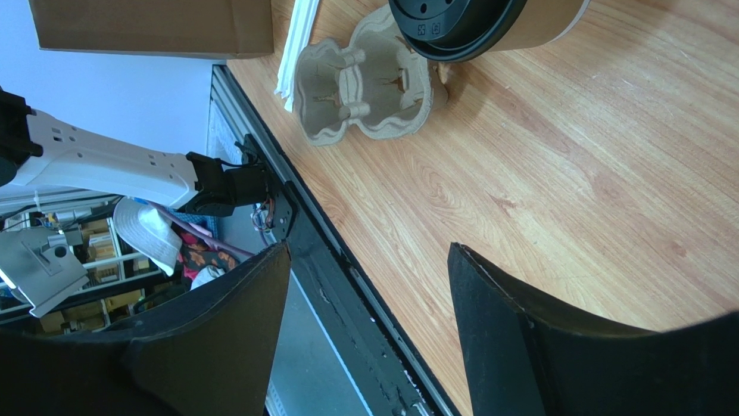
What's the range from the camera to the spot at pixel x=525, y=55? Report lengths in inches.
10.4 inches
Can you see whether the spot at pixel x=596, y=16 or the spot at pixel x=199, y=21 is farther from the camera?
The spot at pixel x=199, y=21
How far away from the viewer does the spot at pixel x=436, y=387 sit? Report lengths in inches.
16.1 inches
